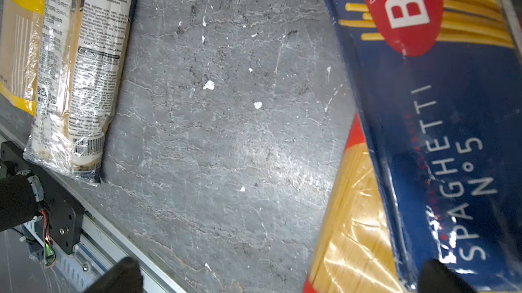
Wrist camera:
Query: On the wrist camera, does the arm need to shift up or down to be pointed dead at the blue Barilla spaghetti pack located at (443,74)?
Result: up
Query: Is the blue Barilla spaghetti pack located at (443,74) to your left, gripper-wise?
Result: no
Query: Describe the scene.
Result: Packaged foods lie on a worn grey surface with small pale specks. A dark blue spaghetti pack overlaps another pack of pasta on the right, and clear plastic packages with printed labels sit at the upper left. Some black and metal hardware with wires shows at the lower left.
Query: How far does the arm still need to advance before the fingertips are even with the blue Barilla spaghetti pack located at (443,74)? [centimetres]
Result: 5.2
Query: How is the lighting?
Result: Fairly even, with some glare on the plastic
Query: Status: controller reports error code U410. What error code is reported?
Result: The reported error code is U410.
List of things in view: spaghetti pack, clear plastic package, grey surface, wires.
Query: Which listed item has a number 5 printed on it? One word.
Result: Spaghetti
